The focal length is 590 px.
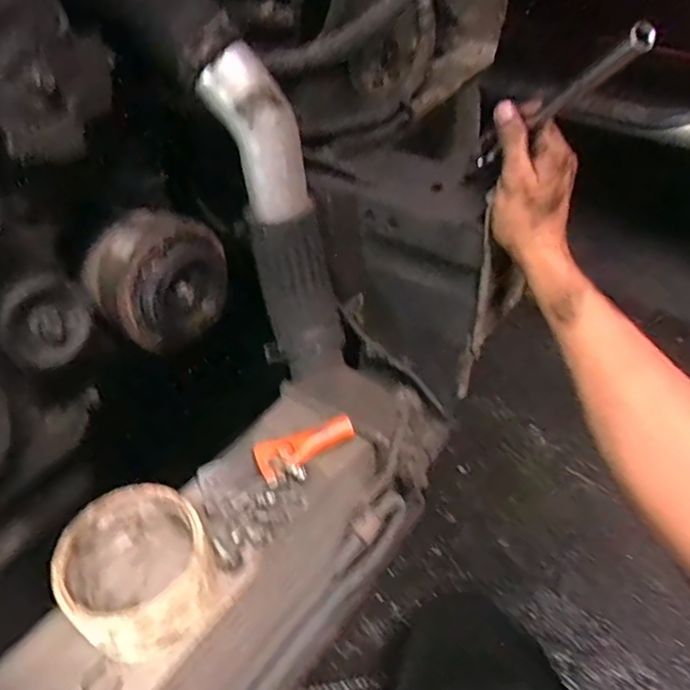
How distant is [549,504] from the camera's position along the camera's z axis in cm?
101.5

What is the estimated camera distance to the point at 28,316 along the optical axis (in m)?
0.423

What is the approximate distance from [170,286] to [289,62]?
0.229 meters

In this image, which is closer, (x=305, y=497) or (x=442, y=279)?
(x=305, y=497)

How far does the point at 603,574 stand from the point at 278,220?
0.765 m

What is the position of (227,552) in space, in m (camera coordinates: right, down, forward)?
(-0.080, 0.141, 0.401)

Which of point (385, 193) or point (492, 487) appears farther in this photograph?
point (492, 487)

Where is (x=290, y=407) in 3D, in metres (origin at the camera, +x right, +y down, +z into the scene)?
(-0.047, 0.054, 0.505)

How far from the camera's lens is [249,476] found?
0.443 meters

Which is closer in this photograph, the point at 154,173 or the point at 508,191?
the point at 508,191

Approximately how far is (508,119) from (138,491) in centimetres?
38.6

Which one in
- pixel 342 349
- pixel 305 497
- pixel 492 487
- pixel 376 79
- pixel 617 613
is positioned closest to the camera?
pixel 305 497

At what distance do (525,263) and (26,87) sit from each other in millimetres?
378

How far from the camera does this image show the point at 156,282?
1.573 feet

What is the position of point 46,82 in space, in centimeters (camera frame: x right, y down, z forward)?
(-19.0, -16.7, 37.5)

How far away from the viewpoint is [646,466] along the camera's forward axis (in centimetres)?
39.7

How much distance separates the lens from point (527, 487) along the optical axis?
1.034 meters

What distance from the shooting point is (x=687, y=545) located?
37.5 centimetres

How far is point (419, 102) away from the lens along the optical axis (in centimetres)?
64.4

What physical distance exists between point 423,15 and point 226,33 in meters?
0.305

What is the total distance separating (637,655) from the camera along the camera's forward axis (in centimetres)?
84.0

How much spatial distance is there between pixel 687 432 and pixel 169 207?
451 mm

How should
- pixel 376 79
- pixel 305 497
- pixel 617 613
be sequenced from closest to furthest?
pixel 305 497 < pixel 376 79 < pixel 617 613
